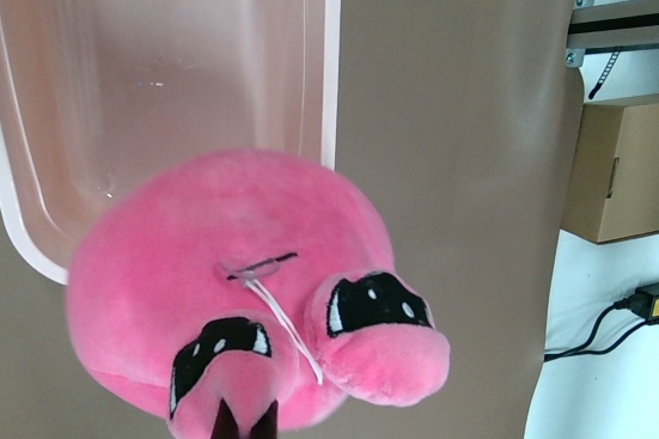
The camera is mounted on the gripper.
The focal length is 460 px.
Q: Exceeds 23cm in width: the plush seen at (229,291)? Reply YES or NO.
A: NO
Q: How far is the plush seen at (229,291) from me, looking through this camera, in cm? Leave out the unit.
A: 19.2
